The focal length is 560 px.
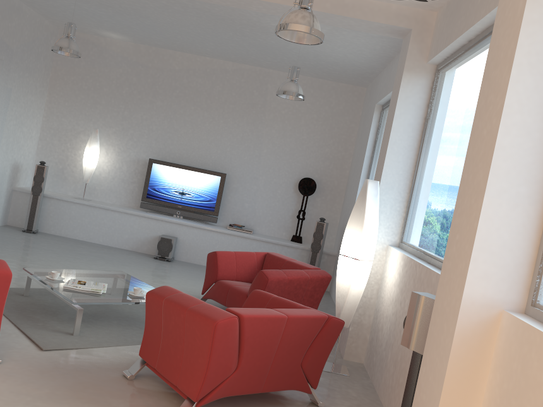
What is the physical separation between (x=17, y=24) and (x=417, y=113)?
6249mm

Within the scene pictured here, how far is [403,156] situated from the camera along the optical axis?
5493 mm

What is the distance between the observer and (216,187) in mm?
9583

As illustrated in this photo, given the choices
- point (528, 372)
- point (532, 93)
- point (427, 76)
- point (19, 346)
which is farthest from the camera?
point (427, 76)

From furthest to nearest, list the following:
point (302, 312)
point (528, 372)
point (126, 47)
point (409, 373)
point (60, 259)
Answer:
point (126, 47)
point (60, 259)
point (302, 312)
point (409, 373)
point (528, 372)

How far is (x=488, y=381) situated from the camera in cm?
273

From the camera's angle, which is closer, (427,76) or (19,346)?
(19,346)

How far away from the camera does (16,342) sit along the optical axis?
4222 mm

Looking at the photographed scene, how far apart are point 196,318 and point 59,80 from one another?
7.66 m

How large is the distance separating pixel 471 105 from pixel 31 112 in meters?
7.59

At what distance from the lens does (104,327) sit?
4.99 meters

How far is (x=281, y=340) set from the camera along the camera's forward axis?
3752mm

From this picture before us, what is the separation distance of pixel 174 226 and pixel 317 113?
3.15 meters

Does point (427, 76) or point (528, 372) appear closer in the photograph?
point (528, 372)

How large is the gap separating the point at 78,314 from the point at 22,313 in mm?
666

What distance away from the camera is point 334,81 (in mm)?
9682

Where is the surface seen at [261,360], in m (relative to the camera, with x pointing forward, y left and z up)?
(3.71, 0.07, -1.04)

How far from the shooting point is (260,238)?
9.20 meters

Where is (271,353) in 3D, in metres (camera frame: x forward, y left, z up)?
(3.74, 0.00, -1.00)

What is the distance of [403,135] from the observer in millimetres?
5487

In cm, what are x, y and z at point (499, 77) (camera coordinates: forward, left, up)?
(283, -114, 63)

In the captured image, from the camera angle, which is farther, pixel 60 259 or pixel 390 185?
pixel 60 259

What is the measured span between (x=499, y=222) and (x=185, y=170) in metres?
7.36
